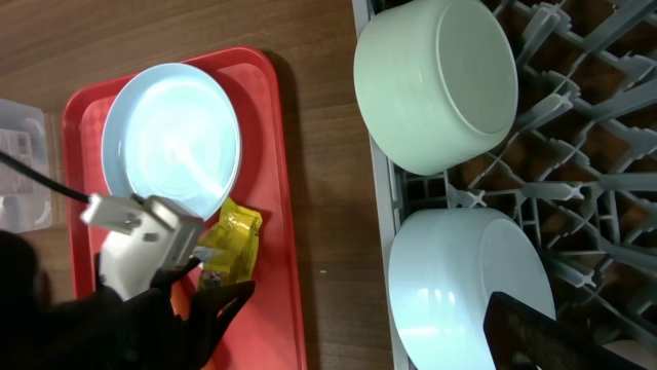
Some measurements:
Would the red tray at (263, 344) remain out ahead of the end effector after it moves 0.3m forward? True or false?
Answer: false
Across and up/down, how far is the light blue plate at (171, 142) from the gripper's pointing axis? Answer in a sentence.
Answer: You'd move 0.176m left and 0.042m down.
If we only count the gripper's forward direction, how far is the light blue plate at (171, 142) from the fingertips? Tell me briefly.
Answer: The light blue plate: 0.289m.
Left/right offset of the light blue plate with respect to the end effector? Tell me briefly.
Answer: Estimate: 0.176m left.
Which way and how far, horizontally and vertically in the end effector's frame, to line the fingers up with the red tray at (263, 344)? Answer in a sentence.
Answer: It's 0.066m left and 0.224m down.
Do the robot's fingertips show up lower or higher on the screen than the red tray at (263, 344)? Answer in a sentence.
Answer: The robot's fingertips are higher in the picture.
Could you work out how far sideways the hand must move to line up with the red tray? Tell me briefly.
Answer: 0.066m left or so.
